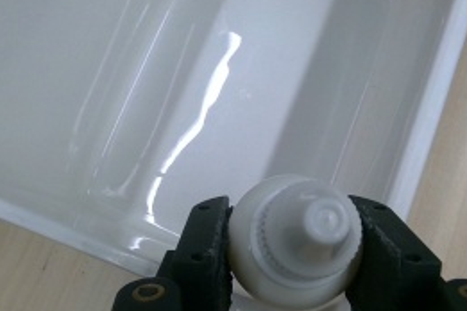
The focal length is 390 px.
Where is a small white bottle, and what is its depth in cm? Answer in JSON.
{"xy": [294, 226], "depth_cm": 7.8}
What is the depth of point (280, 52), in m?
0.269
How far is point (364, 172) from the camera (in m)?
0.253
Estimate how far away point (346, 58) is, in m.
0.267
